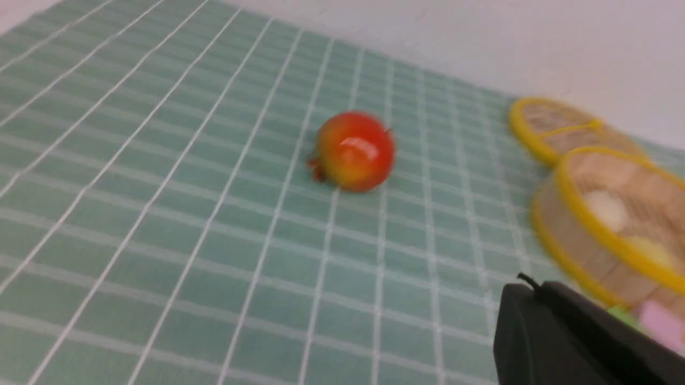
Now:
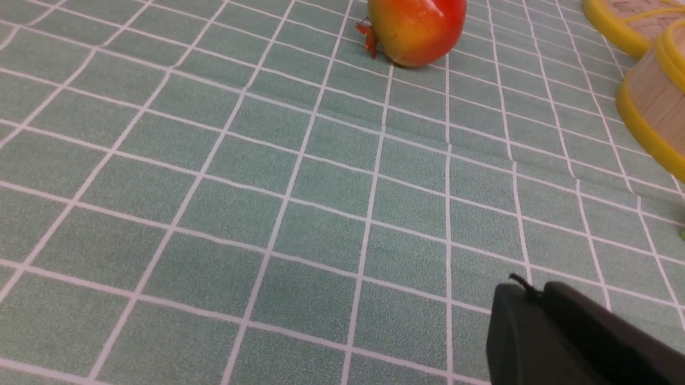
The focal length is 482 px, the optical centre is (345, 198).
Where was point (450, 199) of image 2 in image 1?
[378, 318]
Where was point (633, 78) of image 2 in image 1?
[540, 195]
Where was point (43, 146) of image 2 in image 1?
[35, 291]
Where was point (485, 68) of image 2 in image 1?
[416, 188]
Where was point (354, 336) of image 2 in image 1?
out of view
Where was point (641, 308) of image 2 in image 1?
out of view
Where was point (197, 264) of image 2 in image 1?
out of view
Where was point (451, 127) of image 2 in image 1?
[384, 248]
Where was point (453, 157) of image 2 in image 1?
[383, 277]
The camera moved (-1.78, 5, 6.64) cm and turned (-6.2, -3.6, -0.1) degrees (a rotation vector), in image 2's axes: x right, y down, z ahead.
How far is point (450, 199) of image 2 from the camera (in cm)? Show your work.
Match in image 1: (378, 318)
Lens distortion: small
Without the rotation = (378, 318) rotated by (6.2, 3.6, 0.1) degrees = (407, 264)
Shift in y = 264 - 199 = 65 px
Pixels from centre = 264 - 198 = 66 px
Depth = (focal length * move down - pixels from centre * move ahead) / shift = (482 * 5 - 66 * 6.64) / 65 = (2410 - 438.24) / 65 = 1971.76 / 65 = 30.3 cm
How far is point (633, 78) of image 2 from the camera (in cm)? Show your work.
Match in image 1: (540, 195)
Lens distortion: small
Without the rotation = (540, 195) rotated by (6.2, 3.6, 0.1) degrees = (578, 142)
Shift in y = 142 - 78 = 64 px
Pixels from centre = 142 - 198 = -56 px
Depth = (focal length * move down - pixels from centre * move ahead) / shift = (482 * 5 - (-56) * 6.64) / 64 = (2410 - (-371.84)) / 64 = 2781.84 / 64 = 43.5 cm
